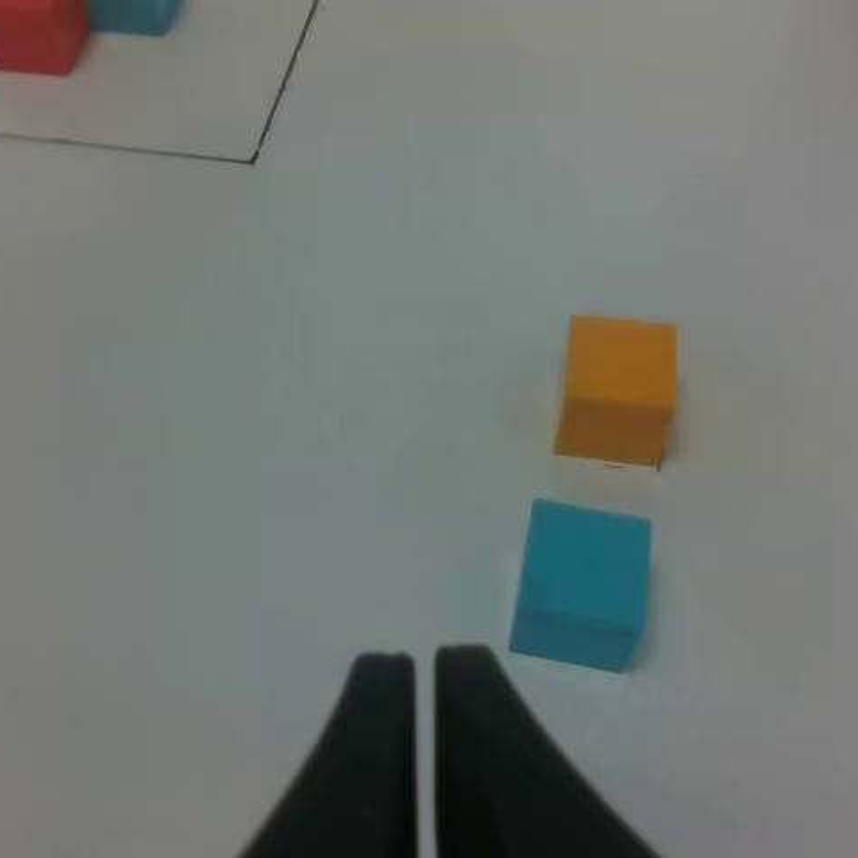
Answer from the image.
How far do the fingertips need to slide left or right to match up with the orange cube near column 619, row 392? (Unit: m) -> Right by 0.087 m
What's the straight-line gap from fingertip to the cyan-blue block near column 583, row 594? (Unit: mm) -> 240 mm
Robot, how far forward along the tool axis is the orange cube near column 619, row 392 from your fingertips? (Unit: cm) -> 27.1 cm
